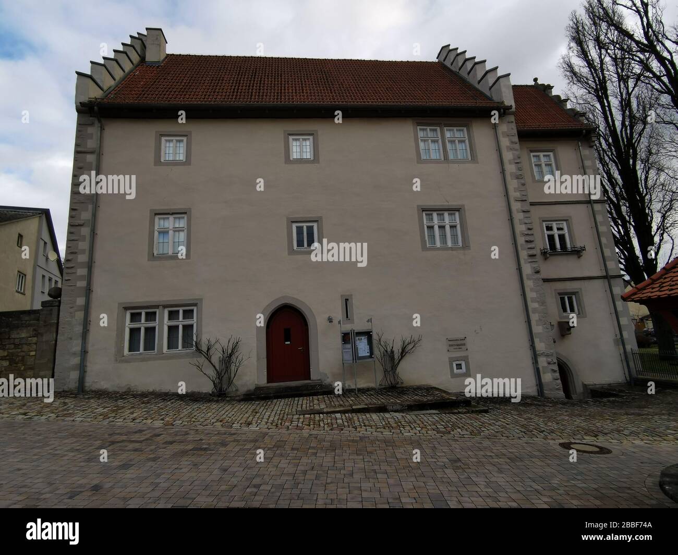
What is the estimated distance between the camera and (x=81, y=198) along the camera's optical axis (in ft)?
37.2

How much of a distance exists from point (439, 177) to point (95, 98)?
12.0 metres

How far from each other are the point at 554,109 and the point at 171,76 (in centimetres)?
1714

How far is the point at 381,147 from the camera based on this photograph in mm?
12977

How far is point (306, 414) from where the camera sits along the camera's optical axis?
830 centimetres

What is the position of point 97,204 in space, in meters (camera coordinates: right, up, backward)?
(-7.70, 2.33, -11.45)

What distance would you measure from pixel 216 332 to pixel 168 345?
58.5 inches

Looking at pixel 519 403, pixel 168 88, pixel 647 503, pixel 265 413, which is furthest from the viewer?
pixel 168 88

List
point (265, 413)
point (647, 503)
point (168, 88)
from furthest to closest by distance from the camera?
point (168, 88), point (265, 413), point (647, 503)

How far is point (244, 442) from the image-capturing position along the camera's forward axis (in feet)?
20.7

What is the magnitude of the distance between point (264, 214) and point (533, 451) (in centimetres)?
962

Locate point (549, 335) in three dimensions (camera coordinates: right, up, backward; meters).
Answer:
(7.13, -1.98, -12.13)

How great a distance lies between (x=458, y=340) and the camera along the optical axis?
11.9m

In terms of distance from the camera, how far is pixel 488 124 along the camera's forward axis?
13.7 metres

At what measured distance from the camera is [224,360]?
426 inches

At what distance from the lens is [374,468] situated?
5121 mm

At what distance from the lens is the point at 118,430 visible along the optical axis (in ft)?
22.7

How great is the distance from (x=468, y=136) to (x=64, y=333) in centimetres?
1506

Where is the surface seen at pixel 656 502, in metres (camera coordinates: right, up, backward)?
(3.72, -2.63, -4.20)

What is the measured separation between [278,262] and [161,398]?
5129 millimetres

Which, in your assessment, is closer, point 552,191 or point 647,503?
point 647,503

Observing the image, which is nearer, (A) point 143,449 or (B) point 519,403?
(A) point 143,449

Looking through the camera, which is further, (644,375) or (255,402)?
(644,375)
